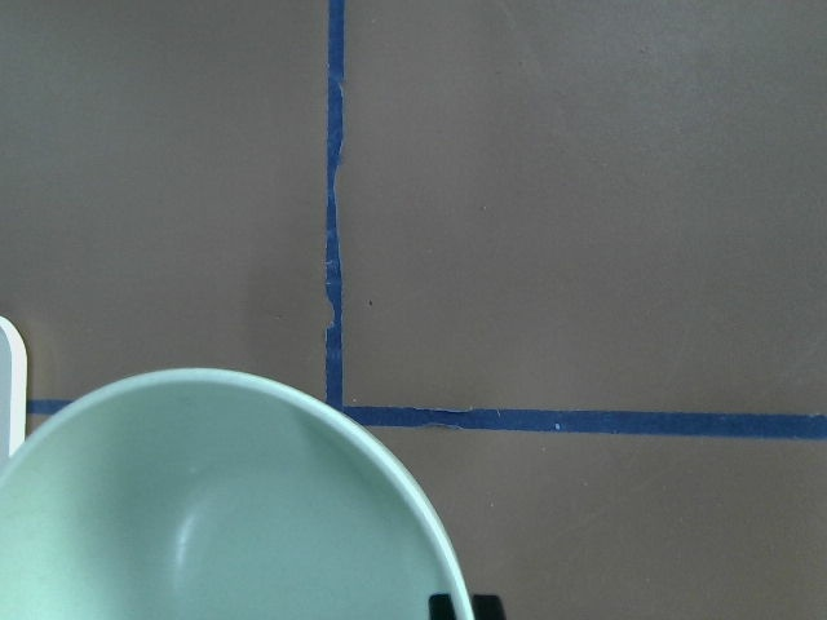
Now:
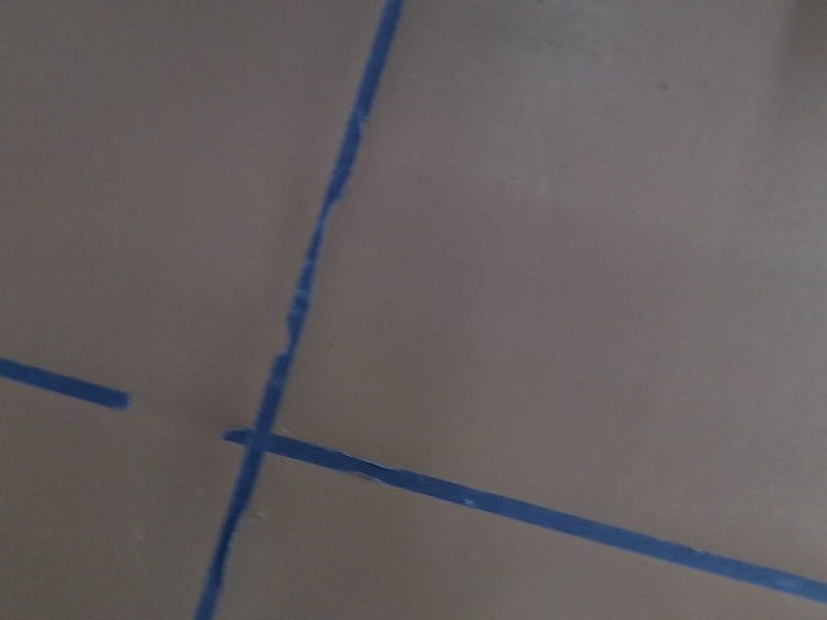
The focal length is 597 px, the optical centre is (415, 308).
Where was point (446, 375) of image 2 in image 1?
[493, 297]
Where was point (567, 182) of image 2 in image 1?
[560, 49]
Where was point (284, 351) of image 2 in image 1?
[333, 324]
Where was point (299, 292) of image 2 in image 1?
[329, 264]
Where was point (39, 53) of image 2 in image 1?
[83, 144]
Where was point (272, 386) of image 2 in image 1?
[331, 363]
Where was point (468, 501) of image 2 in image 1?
[559, 426]
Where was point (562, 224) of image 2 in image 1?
[568, 94]
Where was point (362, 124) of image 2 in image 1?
[341, 85]
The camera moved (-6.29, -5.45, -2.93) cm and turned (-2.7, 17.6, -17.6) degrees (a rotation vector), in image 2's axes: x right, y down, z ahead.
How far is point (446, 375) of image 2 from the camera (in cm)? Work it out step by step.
Same point in image 1: (493, 297)
Lens distortion: small
With the camera's turn undone = (493, 297) rotated by (2.7, -17.6, 17.6) degrees = (315, 265)
Disparity in x = 315 - 446 = -131 px
Pixels from centre = 315 - 415 = -100 px
Depth = (focal length * move right - pixels from centre * move ahead) / disparity = (597 * (-6.29) - (-100) * (-2.93)) / (-131) = (-3755.13 - 293) / (-131) = -4048.13 / (-131) = 30.9 cm
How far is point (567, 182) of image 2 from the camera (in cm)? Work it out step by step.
Same point in image 1: (560, 49)
Lens distortion: small
With the camera's turn undone = (560, 49) rotated by (2.7, -17.6, 17.6) degrees = (451, 55)
Disparity in y = 55 - 182 = -127 px
Pixels from centre = 55 - 308 = -253 px
Depth = (focal length * move down - pixels from centre * move ahead) / disparity = (597 * (-5.45) - (-253) * (-2.93)) / (-127) = (-3253.65 - 741.29) / (-127) = -3994.94 / (-127) = 31.5 cm
